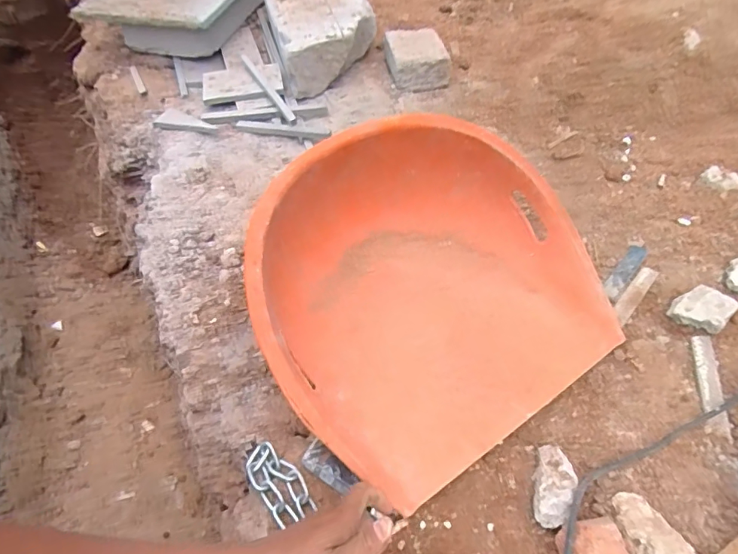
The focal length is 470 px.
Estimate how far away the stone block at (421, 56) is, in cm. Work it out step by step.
Opposite edges: (385, 60), (450, 60)
Real size ≈ 13.0 cm
Size in pixels = 450 - 385 = 65 px
Depth = focal length · real size / size in pixels = 470 · 13.0 / 65 = 94.0 cm
